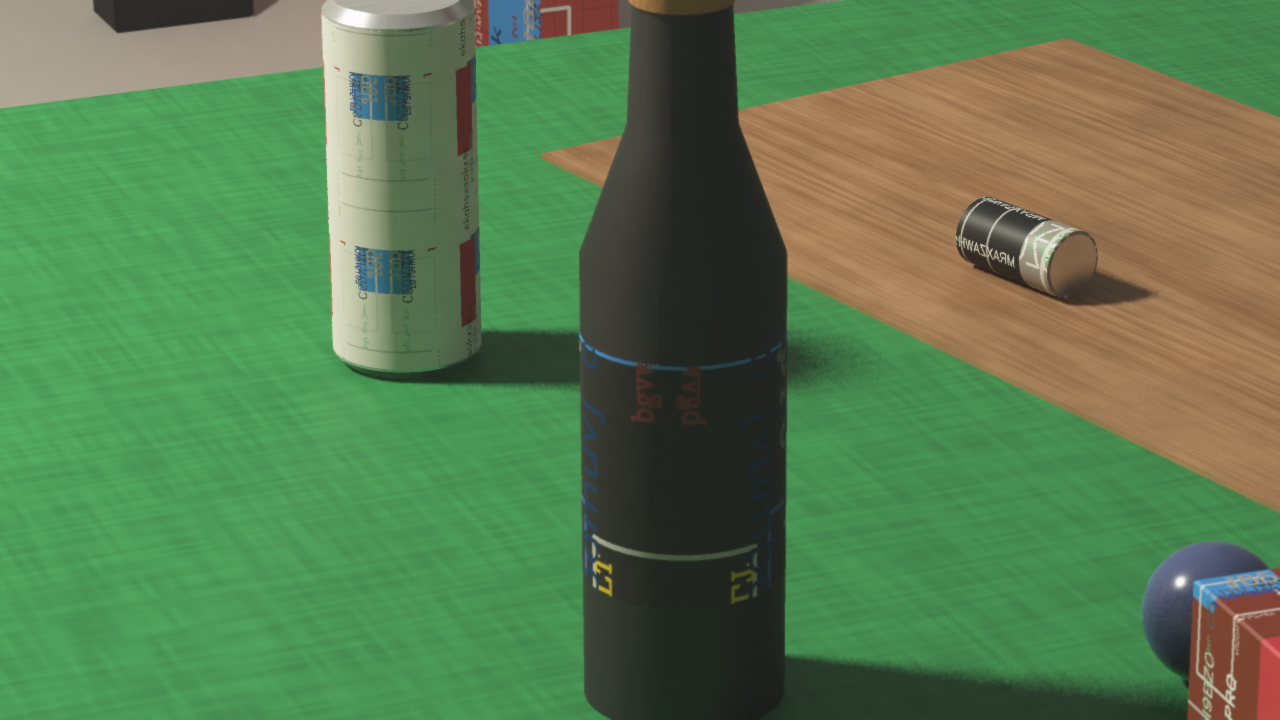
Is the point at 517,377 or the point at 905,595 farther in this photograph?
the point at 517,377

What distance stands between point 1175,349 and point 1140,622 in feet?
0.754

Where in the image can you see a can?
(402, 184)

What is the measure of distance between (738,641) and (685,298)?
0.109 meters

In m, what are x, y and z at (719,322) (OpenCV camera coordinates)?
(0.022, -0.011, 1.213)

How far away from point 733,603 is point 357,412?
0.281 m

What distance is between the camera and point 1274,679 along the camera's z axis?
112.0 centimetres

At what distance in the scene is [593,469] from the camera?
124.4 centimetres

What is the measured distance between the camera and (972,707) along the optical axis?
127.3cm

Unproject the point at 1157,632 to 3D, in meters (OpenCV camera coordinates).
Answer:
(0.153, 0.081, 1.272)

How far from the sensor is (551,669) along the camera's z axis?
129.9 centimetres

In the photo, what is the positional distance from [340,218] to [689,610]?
314 millimetres

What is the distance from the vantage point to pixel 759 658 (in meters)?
1.259

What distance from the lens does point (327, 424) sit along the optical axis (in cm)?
148.2

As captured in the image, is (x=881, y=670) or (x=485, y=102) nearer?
(x=881, y=670)

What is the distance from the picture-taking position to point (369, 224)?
59.00 inches

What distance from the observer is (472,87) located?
149.9 cm
